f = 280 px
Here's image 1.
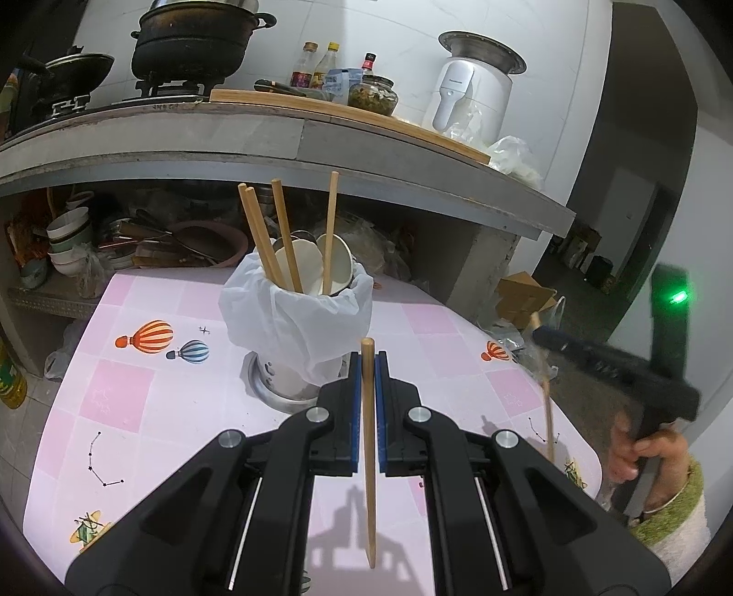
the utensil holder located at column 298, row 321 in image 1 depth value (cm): 22.2
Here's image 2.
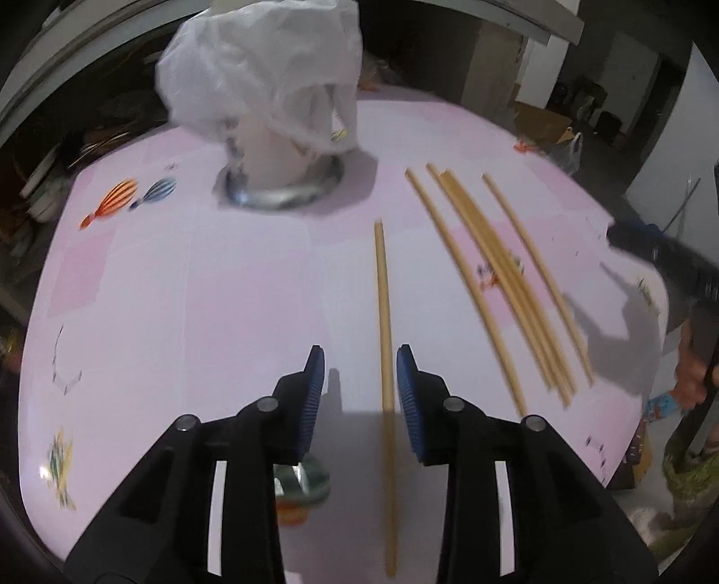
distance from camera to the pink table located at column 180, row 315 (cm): 16.3
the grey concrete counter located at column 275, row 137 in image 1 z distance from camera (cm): 30.6
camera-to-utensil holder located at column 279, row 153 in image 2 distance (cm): 18.7
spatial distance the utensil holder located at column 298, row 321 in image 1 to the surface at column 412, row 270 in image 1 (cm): 61.4
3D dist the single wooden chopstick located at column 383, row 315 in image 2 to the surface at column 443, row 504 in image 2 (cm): 12.6
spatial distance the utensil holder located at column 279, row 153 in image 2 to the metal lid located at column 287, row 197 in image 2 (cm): 4.1
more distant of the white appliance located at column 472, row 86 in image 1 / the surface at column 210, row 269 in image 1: white appliance located at column 472, row 86 in image 1
